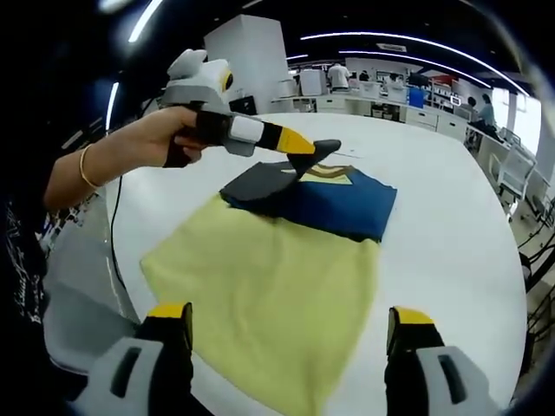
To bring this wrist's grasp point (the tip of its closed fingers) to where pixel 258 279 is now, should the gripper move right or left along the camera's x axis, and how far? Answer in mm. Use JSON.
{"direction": "left", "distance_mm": 45}

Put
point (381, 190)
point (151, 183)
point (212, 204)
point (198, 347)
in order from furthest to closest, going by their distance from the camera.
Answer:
point (151, 183)
point (212, 204)
point (381, 190)
point (198, 347)

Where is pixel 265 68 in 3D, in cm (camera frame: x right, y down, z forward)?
(-33.6, -261.0, 228.9)

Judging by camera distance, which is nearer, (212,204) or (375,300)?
(375,300)

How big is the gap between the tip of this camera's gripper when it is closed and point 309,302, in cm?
7.1

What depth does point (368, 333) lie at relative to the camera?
149 millimetres

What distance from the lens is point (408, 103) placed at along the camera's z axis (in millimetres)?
1468

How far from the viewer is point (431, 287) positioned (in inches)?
6.36

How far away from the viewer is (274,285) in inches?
8.27

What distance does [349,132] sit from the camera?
0.602m

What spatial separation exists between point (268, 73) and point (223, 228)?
129.45 inches

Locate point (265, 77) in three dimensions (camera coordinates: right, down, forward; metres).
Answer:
(-0.332, -2.422, 2.369)

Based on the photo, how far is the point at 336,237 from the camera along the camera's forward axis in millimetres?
246

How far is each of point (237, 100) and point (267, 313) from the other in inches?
120.44

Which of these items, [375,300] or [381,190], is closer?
[375,300]

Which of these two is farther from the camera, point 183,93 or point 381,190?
point 381,190

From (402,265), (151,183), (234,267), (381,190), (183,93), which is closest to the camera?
(183,93)

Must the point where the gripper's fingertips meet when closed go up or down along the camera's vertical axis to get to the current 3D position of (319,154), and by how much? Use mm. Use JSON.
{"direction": "up", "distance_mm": 132}

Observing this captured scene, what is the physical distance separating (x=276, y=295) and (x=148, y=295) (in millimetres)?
215

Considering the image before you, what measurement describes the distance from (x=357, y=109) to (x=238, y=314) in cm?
302.7

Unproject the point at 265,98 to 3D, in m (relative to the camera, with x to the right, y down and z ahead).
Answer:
(-0.327, -2.037, 2.524)

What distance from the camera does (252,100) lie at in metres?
2.341

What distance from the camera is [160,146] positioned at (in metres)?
0.143

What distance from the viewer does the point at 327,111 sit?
205.4 cm

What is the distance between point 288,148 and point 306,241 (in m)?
0.128

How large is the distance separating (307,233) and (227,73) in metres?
0.237

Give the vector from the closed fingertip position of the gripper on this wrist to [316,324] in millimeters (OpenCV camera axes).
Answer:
(21, 53, 41)
